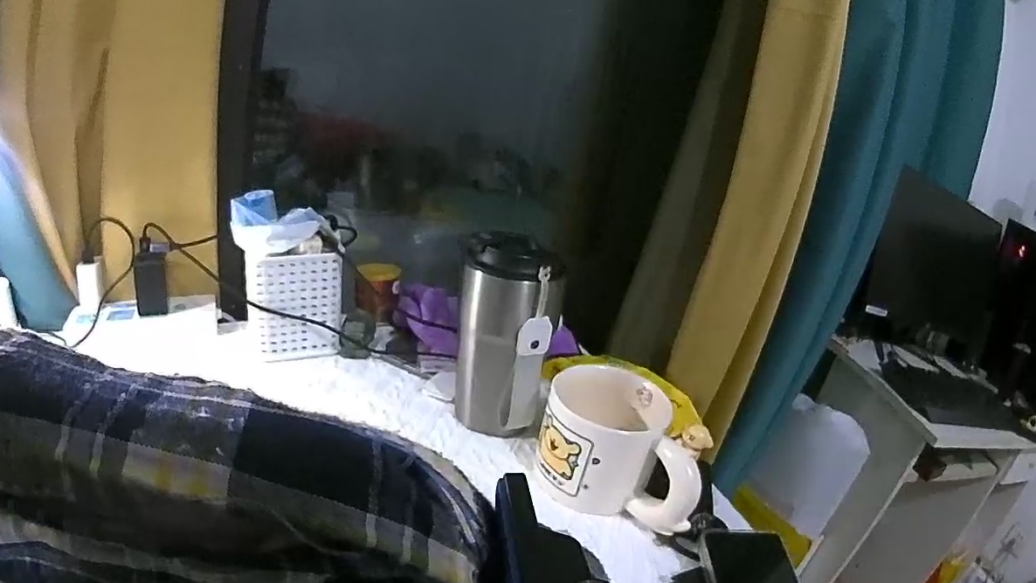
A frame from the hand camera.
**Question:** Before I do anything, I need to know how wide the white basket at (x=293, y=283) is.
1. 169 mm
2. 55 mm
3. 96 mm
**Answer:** 3.

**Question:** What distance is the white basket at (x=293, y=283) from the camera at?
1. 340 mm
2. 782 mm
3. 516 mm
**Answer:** 3.

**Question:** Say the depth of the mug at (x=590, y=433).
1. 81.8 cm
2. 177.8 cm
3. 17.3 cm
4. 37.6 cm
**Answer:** 4.

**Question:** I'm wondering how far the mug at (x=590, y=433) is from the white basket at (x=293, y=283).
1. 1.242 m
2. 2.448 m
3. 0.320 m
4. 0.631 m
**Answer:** 3.

